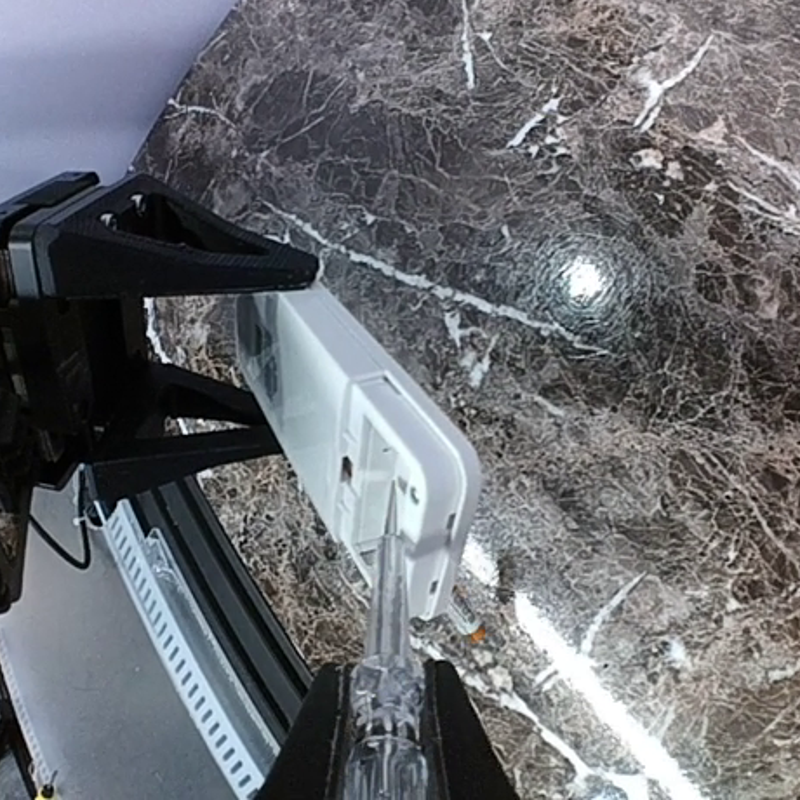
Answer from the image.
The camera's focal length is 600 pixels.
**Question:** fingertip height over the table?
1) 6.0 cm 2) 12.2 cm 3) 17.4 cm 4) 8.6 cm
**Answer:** 3) 17.4 cm

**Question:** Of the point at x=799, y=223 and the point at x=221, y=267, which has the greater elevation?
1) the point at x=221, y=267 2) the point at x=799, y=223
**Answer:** 1) the point at x=221, y=267

